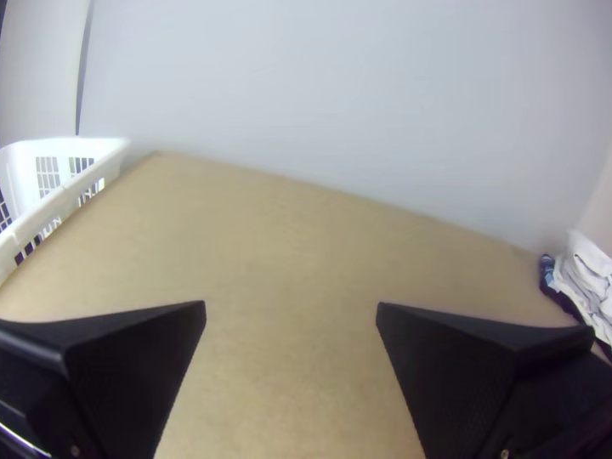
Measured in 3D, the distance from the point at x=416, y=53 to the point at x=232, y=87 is 45.9cm.
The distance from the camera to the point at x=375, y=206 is 57.9cm.
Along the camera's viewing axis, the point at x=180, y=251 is 30.5cm out.
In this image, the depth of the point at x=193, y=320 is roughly 9.3cm.
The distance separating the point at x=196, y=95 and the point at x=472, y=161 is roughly 75.5cm.
